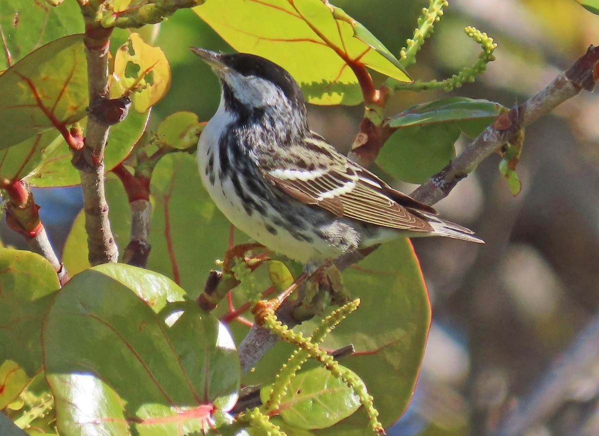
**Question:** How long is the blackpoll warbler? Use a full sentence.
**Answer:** At full length, the blackpoll warbler measures close to 147 millimetres.

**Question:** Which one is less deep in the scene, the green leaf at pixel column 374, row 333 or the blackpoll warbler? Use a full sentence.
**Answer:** For the green leaf at pixel column 374, row 333 versus the blackpoll warbler, closer to the camera is the green leaf.

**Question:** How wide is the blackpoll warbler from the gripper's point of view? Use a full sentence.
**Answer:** The width across the blackpoll warbler works out to 51 millimetres.

